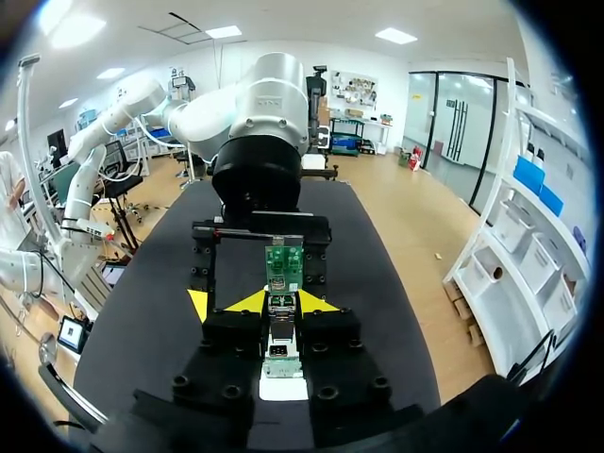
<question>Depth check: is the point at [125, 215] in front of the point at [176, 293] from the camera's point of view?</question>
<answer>no</answer>
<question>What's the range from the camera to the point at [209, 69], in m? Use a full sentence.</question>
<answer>The camera depth at the point at [209, 69] is 2.78 m.</answer>
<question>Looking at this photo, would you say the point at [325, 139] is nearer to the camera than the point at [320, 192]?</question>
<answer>no</answer>
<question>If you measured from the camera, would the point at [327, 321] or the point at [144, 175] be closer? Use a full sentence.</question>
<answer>In this photo, of the point at [327, 321] and the point at [144, 175], the one closer to the camera is the point at [327, 321].</answer>
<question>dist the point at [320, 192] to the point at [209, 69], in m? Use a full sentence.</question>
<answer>Between the point at [320, 192] and the point at [209, 69], the distance is 3.82 m.</answer>
